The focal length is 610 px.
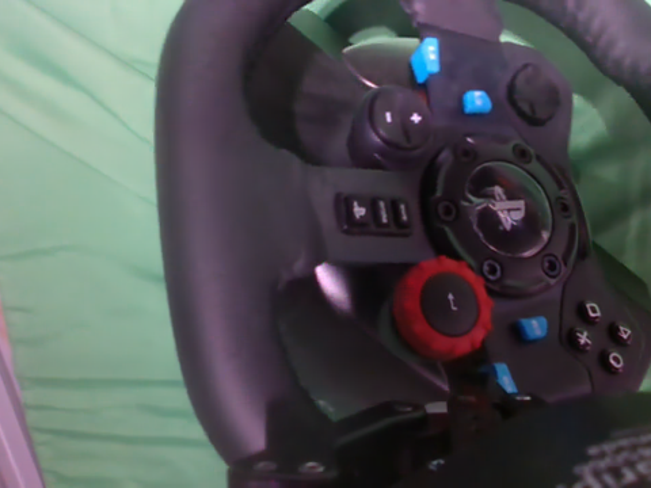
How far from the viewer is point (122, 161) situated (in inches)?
17.02

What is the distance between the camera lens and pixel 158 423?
51.1cm

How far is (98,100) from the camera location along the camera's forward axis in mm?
421

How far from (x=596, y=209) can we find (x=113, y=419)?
406mm

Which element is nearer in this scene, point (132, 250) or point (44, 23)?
point (44, 23)

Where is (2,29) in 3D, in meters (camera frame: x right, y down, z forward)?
(-0.208, -0.139, 0.414)

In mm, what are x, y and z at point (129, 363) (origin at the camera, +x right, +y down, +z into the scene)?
(-153, 94, 495)

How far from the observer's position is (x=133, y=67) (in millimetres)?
411

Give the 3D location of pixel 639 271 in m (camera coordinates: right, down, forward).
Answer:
(0.208, 0.018, 0.395)

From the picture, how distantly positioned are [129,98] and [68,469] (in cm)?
32.5

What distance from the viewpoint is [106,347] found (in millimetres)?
493

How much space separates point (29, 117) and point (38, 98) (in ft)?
0.052

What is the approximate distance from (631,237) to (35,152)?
1.336 ft

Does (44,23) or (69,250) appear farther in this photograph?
(69,250)

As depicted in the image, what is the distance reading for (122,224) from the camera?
0.451m

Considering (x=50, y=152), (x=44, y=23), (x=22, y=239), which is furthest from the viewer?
(x=22, y=239)

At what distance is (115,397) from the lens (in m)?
0.508

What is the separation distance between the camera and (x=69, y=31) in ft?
1.345

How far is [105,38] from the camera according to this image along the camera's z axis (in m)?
0.408

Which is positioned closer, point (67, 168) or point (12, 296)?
point (67, 168)

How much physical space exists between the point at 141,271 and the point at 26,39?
0.560ft

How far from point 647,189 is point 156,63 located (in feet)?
1.067

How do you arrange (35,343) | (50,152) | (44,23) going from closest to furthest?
1. (44,23)
2. (50,152)
3. (35,343)
